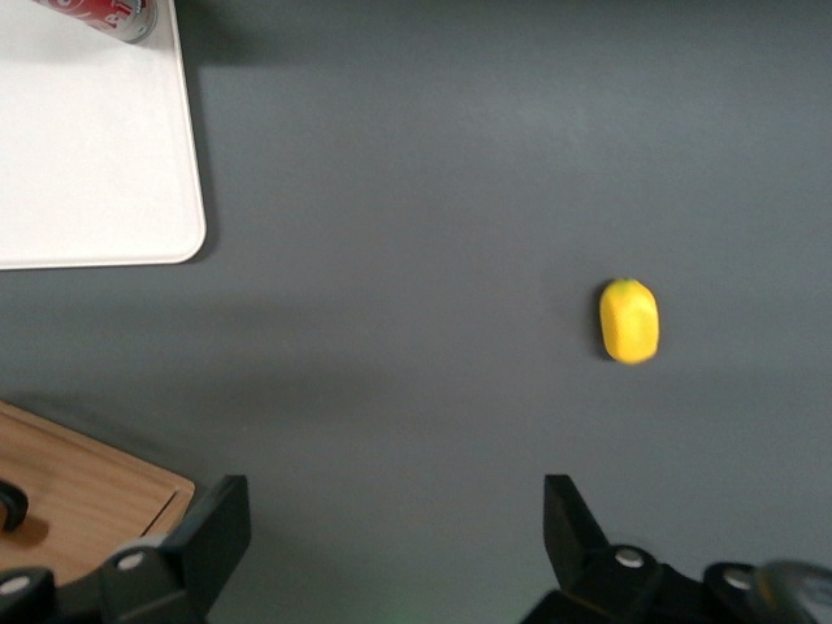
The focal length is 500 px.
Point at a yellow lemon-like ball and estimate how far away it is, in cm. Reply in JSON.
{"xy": [629, 321], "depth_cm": 44.9}
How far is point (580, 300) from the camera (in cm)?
48.8
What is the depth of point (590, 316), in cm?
49.3
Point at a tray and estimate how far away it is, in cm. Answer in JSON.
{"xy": [91, 156], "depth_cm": 43.6}
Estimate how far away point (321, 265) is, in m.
0.470
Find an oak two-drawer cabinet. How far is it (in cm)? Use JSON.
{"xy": [78, 488], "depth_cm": 44.8}
